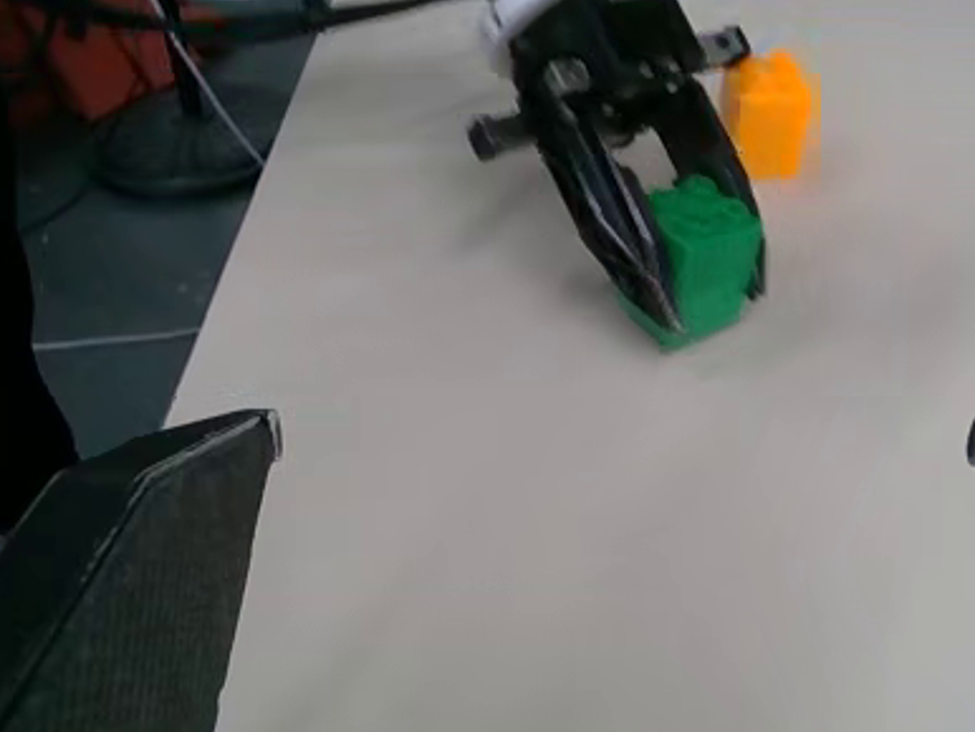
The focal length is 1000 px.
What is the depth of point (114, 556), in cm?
6.7
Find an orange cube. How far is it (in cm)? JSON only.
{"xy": [774, 112], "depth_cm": 37.0}
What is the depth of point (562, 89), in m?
0.292
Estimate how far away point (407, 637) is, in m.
0.239
